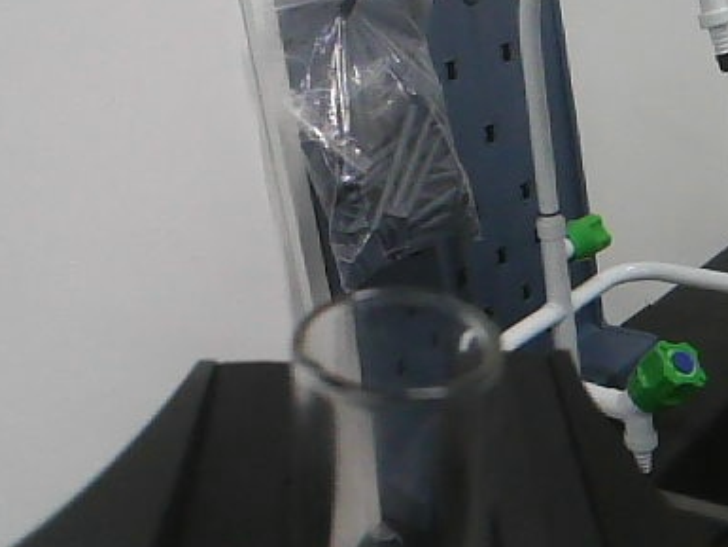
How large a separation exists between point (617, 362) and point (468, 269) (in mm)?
226

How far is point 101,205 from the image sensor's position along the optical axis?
2.425ft

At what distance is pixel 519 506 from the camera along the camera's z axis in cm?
9.3

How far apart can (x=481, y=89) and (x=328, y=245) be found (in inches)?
10.74

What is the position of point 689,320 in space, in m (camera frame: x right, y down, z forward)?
(0.431, 0.062, 1.246)

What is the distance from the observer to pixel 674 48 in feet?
4.131

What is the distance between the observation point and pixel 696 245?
1.371 meters

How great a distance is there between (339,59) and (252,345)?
0.275m

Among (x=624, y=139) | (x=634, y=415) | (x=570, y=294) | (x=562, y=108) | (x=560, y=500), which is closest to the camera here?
(x=560, y=500)

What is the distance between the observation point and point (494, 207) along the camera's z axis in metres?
1.036

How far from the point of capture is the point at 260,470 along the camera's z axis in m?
0.100

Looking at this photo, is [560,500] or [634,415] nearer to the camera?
[560,500]

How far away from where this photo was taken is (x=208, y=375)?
0.117 metres

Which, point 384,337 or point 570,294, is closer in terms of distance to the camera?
point 384,337

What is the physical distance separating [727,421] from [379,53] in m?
0.564

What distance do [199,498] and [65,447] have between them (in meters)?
0.694

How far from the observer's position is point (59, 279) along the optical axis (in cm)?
72.4

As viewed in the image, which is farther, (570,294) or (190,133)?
(570,294)

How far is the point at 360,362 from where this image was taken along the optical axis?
0.335 ft

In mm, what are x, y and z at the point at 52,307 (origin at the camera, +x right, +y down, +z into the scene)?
(-237, 25, 722)

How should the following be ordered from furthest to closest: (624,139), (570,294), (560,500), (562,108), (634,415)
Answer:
(624,139) > (562,108) > (570,294) > (634,415) > (560,500)

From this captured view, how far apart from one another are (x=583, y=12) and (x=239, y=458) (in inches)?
43.36

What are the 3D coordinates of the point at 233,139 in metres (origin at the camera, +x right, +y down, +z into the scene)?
(-0.116, -0.119, 0.820)
